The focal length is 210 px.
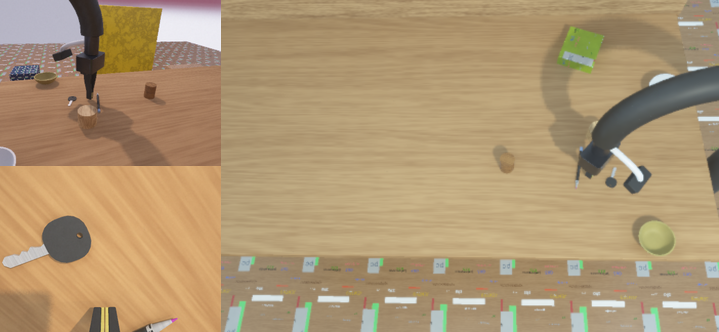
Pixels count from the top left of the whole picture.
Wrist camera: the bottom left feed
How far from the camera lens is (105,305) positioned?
0.488ft

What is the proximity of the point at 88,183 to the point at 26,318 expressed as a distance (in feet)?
0.336

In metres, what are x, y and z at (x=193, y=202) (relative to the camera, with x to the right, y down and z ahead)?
(0.049, -0.028, 0.126)

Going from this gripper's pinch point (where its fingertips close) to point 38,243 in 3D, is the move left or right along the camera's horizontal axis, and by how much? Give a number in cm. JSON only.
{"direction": "left", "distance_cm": 4.1}

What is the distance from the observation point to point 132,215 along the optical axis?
0.128m

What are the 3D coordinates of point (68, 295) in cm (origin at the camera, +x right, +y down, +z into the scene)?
(-2.9, 3.2, 14.5)

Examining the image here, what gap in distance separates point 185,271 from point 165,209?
0.146 ft

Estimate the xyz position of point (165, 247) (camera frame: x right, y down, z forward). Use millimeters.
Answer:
(35, -1, 135)

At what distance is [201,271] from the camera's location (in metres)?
0.142

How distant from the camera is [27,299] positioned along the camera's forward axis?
0.477 feet

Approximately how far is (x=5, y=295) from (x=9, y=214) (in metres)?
0.056

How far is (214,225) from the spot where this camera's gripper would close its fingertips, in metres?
0.092

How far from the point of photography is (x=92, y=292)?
5.70 inches

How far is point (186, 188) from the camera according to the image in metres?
0.123

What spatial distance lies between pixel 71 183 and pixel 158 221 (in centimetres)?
5.6

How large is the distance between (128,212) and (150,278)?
0.154 feet

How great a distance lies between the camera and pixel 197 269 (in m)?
0.141

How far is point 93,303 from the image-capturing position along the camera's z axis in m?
0.148

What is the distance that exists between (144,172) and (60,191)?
49 millimetres

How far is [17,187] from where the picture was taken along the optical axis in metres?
0.121

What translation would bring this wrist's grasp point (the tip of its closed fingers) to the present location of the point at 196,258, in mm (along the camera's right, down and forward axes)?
(60, -41, -6)
